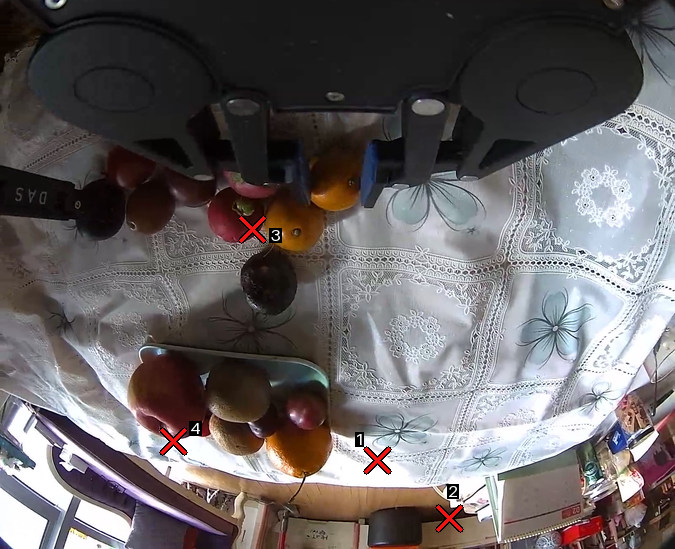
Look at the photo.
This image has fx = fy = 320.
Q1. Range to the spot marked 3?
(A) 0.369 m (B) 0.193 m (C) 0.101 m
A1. (B) 0.193 m

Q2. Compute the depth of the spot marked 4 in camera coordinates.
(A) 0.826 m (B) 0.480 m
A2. (B) 0.480 m

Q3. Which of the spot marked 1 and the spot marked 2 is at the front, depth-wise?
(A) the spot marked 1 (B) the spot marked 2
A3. (A) the spot marked 1

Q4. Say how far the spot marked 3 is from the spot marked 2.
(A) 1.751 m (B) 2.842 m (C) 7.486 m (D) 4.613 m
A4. (B) 2.842 m

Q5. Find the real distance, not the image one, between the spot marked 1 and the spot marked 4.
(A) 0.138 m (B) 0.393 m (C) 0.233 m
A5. (B) 0.393 m

